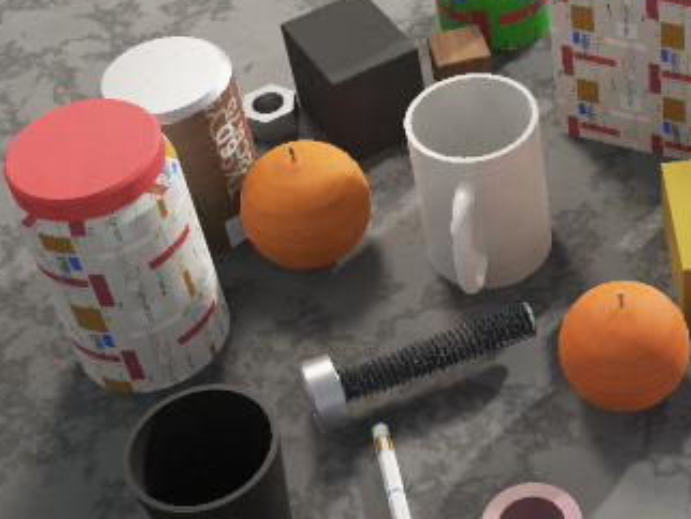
d(the cup at (207,466), the box at (355,73)): 10.5 inches
viewer distance to the spot at pixel (498,271): 32.6 inches
the box at (355,73) rearward offset from the cup at (207,466): 6.2 inches
